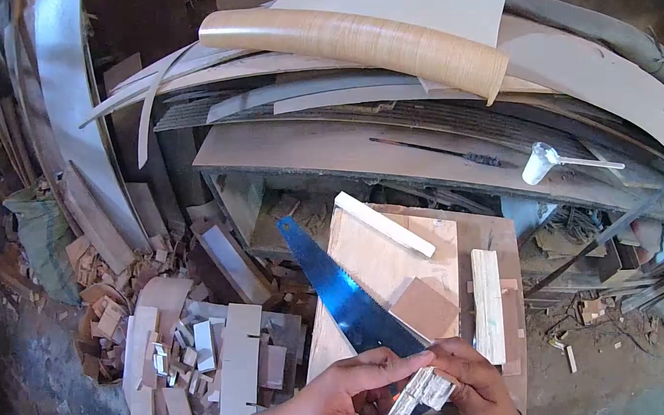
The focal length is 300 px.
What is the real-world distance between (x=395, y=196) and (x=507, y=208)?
422 mm

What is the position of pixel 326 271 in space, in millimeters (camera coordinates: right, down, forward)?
(-11, 113, 529)

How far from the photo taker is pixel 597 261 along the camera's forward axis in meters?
0.860

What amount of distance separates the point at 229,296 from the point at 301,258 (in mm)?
1037

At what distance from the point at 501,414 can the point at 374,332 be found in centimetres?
26.5

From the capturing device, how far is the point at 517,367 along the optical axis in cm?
40.0

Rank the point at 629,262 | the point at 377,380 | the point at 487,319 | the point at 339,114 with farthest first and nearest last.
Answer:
the point at 629,262
the point at 339,114
the point at 487,319
the point at 377,380

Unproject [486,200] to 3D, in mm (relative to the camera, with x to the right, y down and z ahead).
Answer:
(609, -35, 1078)

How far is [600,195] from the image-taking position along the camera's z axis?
1.923ft

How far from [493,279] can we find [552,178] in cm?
36.8

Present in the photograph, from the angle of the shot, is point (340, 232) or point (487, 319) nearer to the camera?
point (487, 319)

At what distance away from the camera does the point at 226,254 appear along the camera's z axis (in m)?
1.444

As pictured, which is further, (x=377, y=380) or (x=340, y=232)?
(x=340, y=232)

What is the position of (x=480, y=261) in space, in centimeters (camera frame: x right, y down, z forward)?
(28.2, 10.2, 51.5)

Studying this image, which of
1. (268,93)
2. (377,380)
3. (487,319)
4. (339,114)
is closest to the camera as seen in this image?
(377,380)

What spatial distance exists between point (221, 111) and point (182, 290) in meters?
0.733

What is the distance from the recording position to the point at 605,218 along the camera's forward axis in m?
0.915

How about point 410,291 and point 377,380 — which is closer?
point 377,380

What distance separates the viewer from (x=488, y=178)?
61.7cm

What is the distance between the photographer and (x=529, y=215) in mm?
796

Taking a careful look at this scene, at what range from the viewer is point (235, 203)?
93.7cm

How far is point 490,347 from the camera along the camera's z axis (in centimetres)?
42.0

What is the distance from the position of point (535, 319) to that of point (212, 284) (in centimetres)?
173.5
